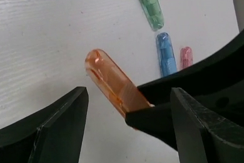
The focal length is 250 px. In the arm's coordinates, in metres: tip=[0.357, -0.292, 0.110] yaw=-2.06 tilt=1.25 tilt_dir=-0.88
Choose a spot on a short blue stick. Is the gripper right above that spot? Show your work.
Short blue stick: at (166, 54)
Where the gripper would land: (47, 97)
Error right in the image: about 0.166 m
Error up in the image: about 0.065 m
Image right, in the arm's axes = (cos(yaw), sin(yaw)) = (cos(-2.06), sin(-2.06)) = (-0.470, -0.883)
Image up, in the arm's axes = (-sin(yaw), cos(yaw)) = (0.883, -0.470)
Move = error right * image right + error up * image up = 0.166 * (-0.470, -0.883) + 0.065 * (0.883, -0.470) = (-0.021, -0.177) m
Target = tip + move = (0.357, -0.292) + (-0.021, -0.177) = (0.336, -0.469) m
Length of the move = sqrt((-0.021)^2 + (-0.177)^2) = 0.178 m
Lined up (within 0.02 m)? 0.178 >= 0.02, so no
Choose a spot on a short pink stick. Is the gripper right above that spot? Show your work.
Short pink stick: at (186, 56)
Where the gripper would land: (47, 97)
Error right in the image: about 0.225 m
Error up in the image: about 0.071 m
Image right, in the arm's axes = (cos(yaw), sin(yaw)) = (cos(-2.06), sin(-2.06)) = (-0.470, -0.883)
Image up, in the arm's axes = (-sin(yaw), cos(yaw)) = (0.883, -0.470)
Move = error right * image right + error up * image up = 0.225 * (-0.470, -0.883) + 0.071 * (0.883, -0.470) = (-0.043, -0.232) m
Target = tip + move = (0.357, -0.292) + (-0.043, -0.232) = (0.314, -0.524) m
Length of the move = sqrt((-0.043)^2 + (-0.232)^2) = 0.236 m
Lined up (within 0.02 m)? 0.236 >= 0.02, so no
